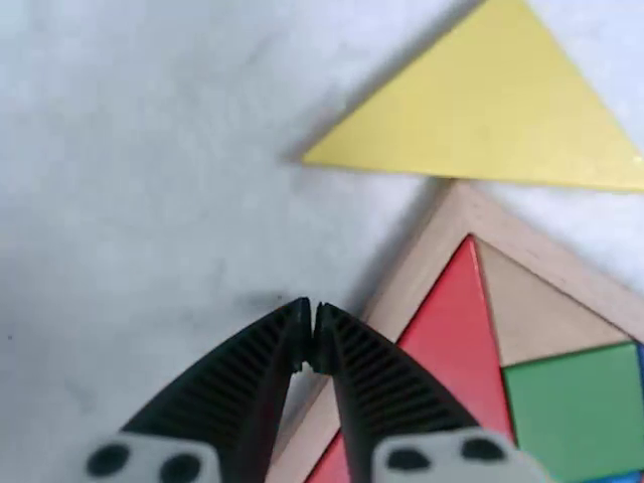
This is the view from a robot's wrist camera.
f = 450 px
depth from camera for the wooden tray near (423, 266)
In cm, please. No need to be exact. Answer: 12
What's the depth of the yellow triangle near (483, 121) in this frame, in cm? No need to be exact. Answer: 11
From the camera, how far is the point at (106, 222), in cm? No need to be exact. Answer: 12
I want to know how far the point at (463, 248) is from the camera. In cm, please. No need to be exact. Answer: 12
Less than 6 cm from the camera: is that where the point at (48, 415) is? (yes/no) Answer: no
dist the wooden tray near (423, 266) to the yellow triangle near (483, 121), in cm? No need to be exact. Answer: 4
